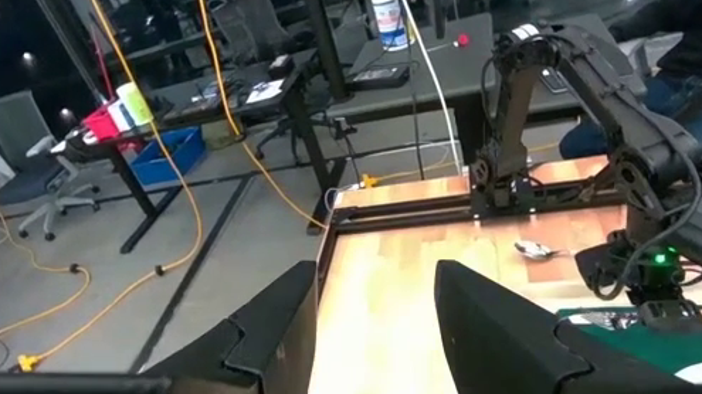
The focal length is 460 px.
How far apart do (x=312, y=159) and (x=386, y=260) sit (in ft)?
5.907

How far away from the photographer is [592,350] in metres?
0.065

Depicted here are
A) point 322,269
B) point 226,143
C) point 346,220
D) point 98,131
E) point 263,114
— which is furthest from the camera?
point 226,143

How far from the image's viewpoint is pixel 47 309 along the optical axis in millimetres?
2719

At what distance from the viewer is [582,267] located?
0.612 meters

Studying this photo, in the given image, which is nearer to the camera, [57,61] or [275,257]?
[275,257]

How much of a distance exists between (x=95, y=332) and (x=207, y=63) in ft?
7.294

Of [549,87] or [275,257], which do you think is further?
[275,257]

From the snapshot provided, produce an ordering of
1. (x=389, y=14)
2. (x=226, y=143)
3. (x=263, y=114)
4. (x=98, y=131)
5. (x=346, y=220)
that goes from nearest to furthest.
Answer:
(x=346, y=220) → (x=389, y=14) → (x=263, y=114) → (x=98, y=131) → (x=226, y=143)

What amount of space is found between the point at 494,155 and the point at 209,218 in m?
2.549

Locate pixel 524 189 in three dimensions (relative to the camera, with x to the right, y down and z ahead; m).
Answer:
(0.349, -0.016, 0.953)

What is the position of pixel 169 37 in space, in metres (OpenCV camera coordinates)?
(-1.567, -1.373, 3.859)

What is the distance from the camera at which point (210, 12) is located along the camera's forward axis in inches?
137.94

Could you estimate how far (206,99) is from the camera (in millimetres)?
2378

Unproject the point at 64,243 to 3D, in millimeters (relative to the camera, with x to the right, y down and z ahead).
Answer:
(-2221, 357, 3401)

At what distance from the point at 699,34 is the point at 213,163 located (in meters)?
3.203

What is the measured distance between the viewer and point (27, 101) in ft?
10.798

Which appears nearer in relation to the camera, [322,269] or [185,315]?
[322,269]

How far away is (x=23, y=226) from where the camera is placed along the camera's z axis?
366.8 cm

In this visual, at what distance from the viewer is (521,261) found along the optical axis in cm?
84.4

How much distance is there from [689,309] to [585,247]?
291mm

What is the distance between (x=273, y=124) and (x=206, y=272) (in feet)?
5.329

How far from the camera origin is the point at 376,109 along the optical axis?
125.7cm
